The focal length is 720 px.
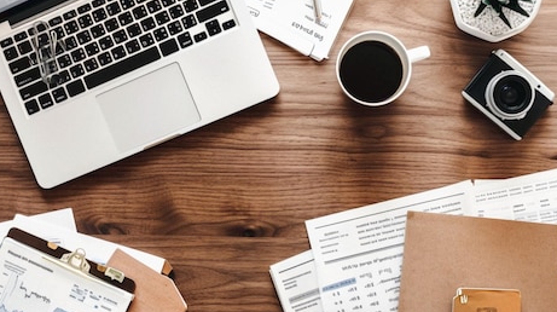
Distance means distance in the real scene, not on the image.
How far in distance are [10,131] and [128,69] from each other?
0.18m

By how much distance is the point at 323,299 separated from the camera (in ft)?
3.10

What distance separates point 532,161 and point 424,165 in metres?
0.14

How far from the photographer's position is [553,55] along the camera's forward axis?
97 centimetres

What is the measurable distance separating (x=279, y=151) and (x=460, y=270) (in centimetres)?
28

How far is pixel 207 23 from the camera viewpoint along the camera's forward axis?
93 cm

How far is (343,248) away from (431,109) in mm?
217

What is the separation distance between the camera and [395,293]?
3.10 ft

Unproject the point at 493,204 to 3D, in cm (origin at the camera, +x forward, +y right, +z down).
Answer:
(95, 28, 6)

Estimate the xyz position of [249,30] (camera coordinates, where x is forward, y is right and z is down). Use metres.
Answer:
(0.93, -0.04, -0.16)

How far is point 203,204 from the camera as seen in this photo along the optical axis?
0.96 metres

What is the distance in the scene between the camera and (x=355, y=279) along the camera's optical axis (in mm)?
946

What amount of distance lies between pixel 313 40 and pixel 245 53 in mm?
95

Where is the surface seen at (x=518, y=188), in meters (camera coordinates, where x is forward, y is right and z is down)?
(0.96, 0.32, 0.04)

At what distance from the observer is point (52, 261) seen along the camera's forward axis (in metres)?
0.93

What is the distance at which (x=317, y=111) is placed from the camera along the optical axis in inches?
37.8

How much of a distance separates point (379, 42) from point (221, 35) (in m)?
0.20

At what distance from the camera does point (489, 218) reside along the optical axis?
0.95 m
